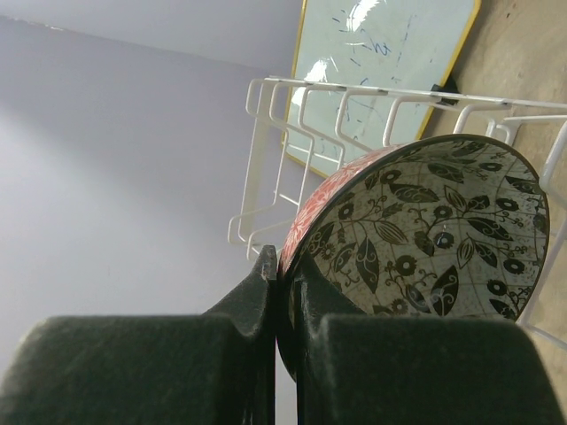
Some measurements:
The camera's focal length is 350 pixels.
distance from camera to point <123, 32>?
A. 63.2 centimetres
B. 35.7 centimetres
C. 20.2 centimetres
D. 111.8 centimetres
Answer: A
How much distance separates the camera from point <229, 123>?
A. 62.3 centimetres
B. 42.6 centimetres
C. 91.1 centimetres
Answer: A
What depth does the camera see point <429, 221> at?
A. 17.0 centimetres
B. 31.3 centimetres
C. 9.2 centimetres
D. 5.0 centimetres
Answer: A
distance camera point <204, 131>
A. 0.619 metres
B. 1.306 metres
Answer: A
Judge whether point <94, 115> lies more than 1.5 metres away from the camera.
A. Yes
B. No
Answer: B
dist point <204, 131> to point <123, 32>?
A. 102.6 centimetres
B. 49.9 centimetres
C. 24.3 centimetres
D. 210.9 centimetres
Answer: C
